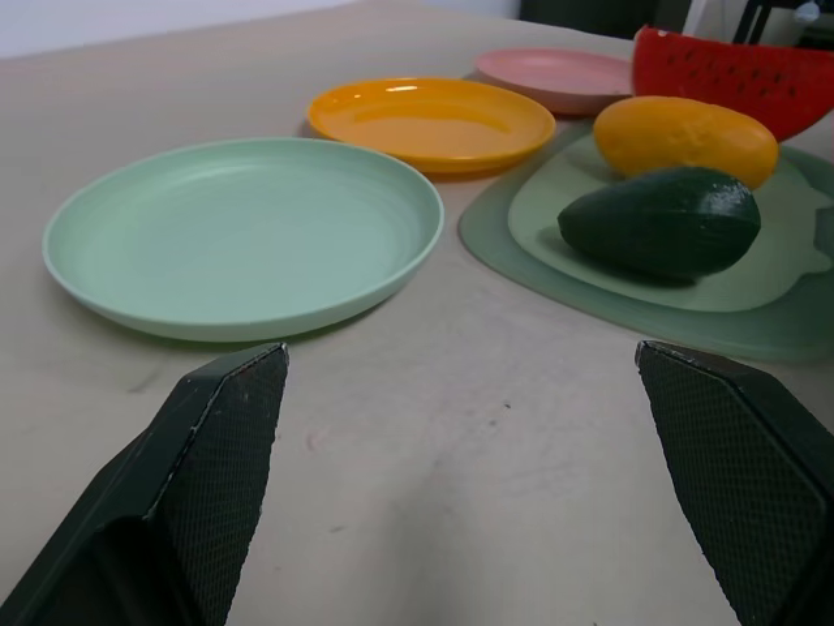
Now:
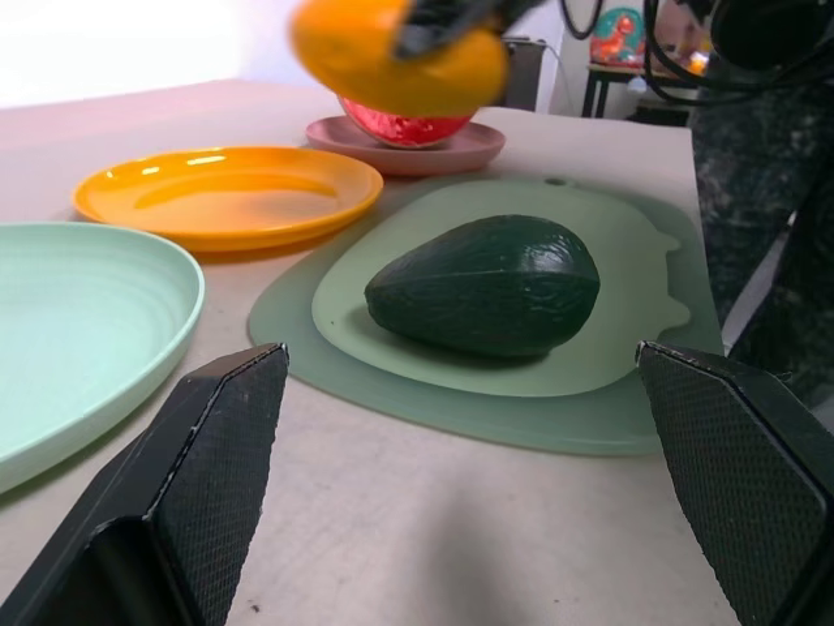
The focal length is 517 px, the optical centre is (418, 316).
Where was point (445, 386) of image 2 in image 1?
[620, 294]
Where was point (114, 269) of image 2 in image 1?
[354, 179]
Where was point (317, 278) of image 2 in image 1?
[507, 201]
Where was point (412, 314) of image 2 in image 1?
[602, 237]
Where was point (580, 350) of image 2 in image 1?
[729, 281]
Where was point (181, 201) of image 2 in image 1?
[381, 125]
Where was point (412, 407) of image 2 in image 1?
[595, 305]
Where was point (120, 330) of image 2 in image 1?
[371, 226]
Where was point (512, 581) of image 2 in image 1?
hidden
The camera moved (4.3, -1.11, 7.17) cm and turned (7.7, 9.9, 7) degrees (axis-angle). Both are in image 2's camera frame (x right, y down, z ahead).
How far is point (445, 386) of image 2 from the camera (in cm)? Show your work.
Same point in image 1: (620, 294)
Lens distortion: small
Corrected for the turn = (620, 294) rotated by (-7.7, -9.9, -7) degrees = (523, 345)
Disparity in x = 523 - 445 = 78 px
Pixels from centre = 523 - 418 = 105 px
Depth = (focal length * move right - pixels from centre * move ahead) / disparity = (517 * 4.3 - 105 * 7.17) / 78 = (2223.1 - 752.85) / 78 = 1470.25 / 78 = 18.8 cm
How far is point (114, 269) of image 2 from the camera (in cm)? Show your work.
Same point in image 1: (354, 179)
Lens distortion: small
Corrected for the turn = (354, 179) rotated by (-7.7, -9.9, -7) degrees = (251, 262)
Disparity in x = 251 - 114 = 137 px
Pixels from centre = 251 - 418 = -167 px
Depth = (focal length * move right - pixels from centre * move ahead) / disparity = (517 * 4.3 - (-167) * 7.17) / 137 = (2223.1 - (-1197.39)) / 137 = 3420.49 / 137 = 25.0 cm
